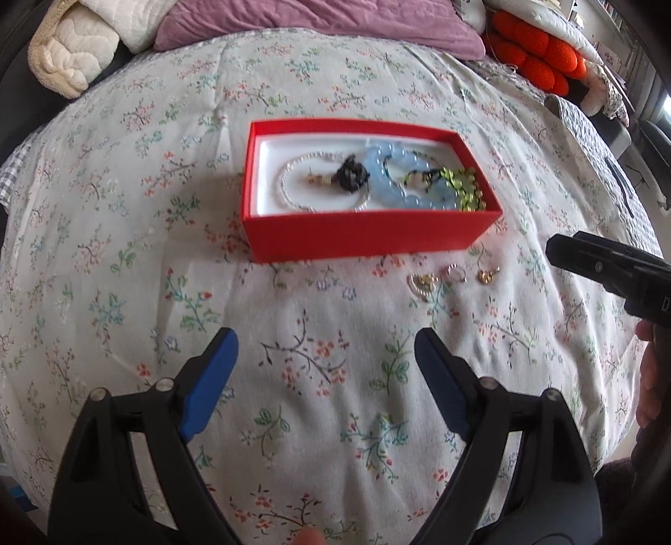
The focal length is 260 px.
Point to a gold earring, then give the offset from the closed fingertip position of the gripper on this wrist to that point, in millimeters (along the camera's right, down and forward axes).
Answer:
[487, 275], offset (139, -25, 57)

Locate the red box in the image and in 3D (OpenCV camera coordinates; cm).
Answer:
(369, 241), at (3.0, -1.5, 17.0)

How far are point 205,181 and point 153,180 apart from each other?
0.196 feet

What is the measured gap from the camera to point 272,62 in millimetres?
263

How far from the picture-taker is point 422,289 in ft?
0.590

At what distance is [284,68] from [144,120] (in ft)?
0.644

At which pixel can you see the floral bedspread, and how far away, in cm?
(125, 209), 18.5 cm

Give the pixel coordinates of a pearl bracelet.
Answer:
(293, 184)

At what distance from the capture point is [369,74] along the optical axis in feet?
0.933

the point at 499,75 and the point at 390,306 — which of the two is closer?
the point at 390,306

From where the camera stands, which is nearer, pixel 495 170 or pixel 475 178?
pixel 475 178

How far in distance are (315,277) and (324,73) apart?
0.900 ft

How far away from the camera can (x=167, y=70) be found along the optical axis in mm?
253

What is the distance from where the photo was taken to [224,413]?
13.1 cm

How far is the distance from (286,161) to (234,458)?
0.206 meters

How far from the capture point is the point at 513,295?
0.178 metres

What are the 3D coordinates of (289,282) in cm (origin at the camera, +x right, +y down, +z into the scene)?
(-2.4, 1.3, 17.3)

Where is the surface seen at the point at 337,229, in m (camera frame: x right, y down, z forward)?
(0.008, -0.021, 0.153)

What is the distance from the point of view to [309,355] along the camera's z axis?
153 mm

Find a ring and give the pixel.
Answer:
[456, 273]

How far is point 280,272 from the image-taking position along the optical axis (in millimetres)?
178

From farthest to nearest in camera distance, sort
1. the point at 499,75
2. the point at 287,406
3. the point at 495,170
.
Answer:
the point at 499,75 → the point at 495,170 → the point at 287,406

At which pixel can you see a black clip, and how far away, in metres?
(351, 174), 0.162 metres
